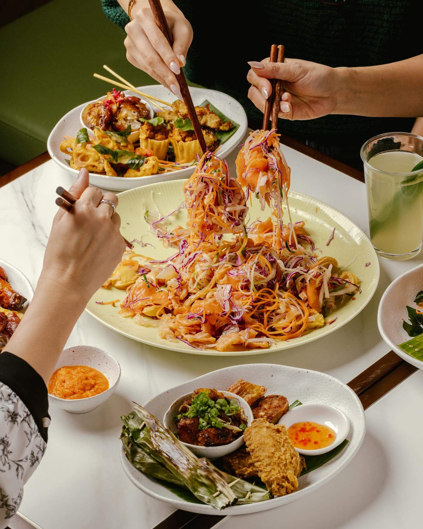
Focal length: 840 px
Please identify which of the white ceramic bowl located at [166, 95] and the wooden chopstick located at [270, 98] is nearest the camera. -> wooden chopstick
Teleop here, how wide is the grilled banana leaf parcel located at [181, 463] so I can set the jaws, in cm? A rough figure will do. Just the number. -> 4
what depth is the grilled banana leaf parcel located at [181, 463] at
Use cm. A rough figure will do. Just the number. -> 83
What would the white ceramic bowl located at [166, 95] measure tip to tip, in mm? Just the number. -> 313
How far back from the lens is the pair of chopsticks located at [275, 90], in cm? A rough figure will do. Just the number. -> 104
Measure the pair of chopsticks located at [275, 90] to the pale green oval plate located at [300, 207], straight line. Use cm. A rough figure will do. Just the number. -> 19
